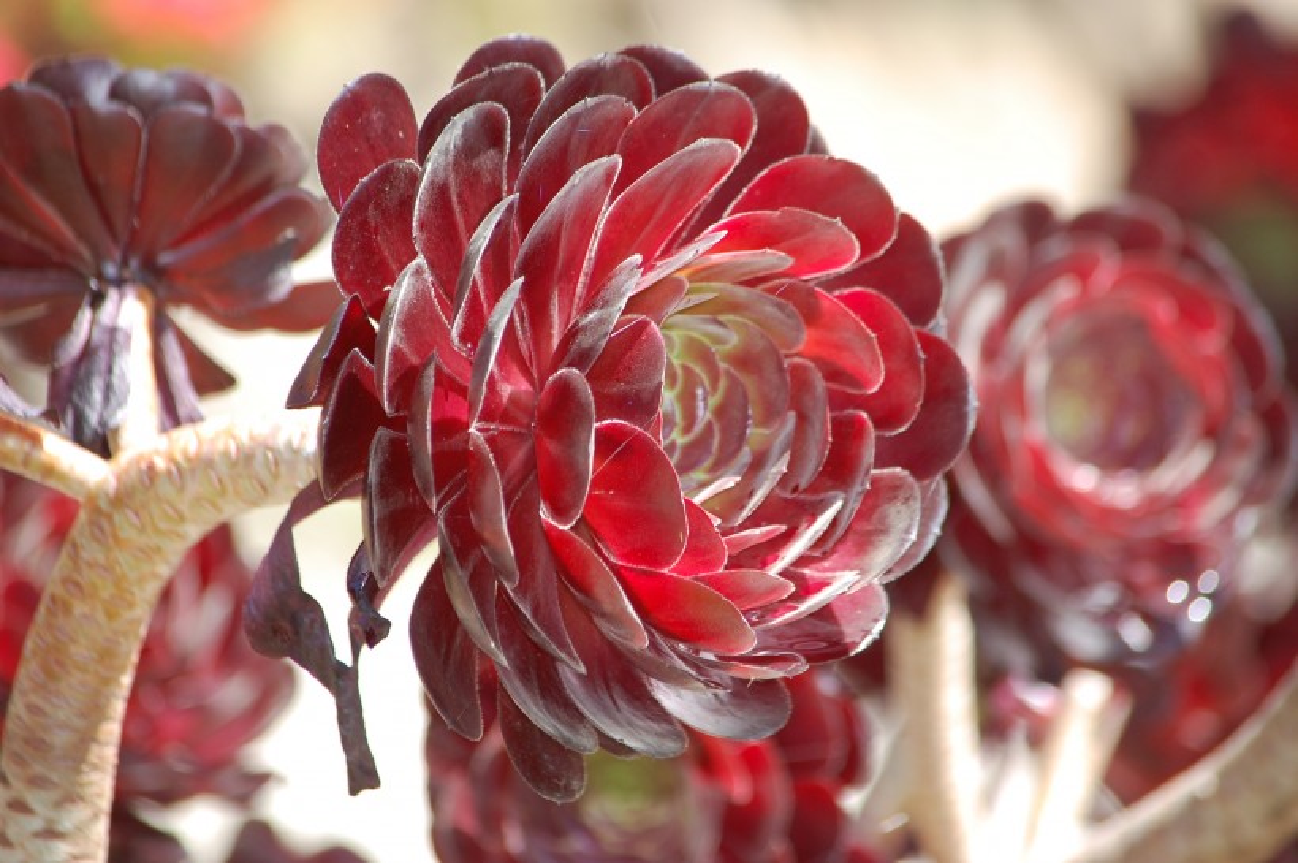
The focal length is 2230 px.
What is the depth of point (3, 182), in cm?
53.3
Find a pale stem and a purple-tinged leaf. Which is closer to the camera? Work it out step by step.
Pale stem: pixel (138, 376), depth ≈ 52.9 cm
Purple-tinged leaf: pixel (307, 635), depth ≈ 45.0 cm
Depths: 45.0 < 52.9
Closer to the camera: purple-tinged leaf
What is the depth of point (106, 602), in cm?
49.0
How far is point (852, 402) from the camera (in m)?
0.513
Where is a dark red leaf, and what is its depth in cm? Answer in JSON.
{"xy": [459, 187], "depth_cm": 45.7}
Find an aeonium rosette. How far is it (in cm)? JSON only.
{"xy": [624, 398], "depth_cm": 46.3}
